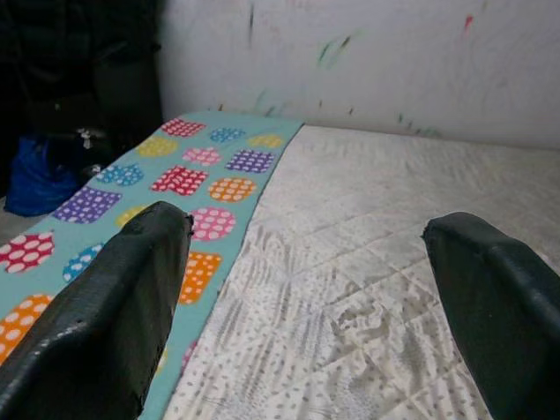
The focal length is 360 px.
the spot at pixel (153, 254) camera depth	7.4 cm
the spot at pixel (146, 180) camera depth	98.8 cm
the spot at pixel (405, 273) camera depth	70.5 cm
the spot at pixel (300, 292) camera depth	65.7 cm
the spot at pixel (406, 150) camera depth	121.2 cm
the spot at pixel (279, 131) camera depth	130.7 cm
